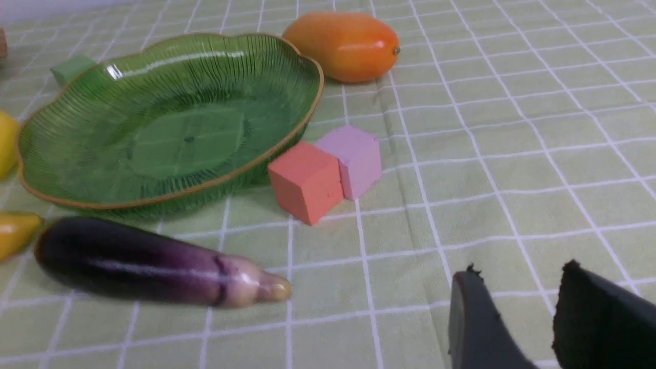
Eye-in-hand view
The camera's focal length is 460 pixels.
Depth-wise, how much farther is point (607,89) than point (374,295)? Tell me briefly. 12.8 cm.
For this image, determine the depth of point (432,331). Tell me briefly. 24.9 cm or so.
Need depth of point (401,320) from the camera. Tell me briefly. 25.7 cm from the camera.
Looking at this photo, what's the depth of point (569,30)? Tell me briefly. About 48.8 cm from the camera.
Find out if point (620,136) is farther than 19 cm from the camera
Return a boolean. True
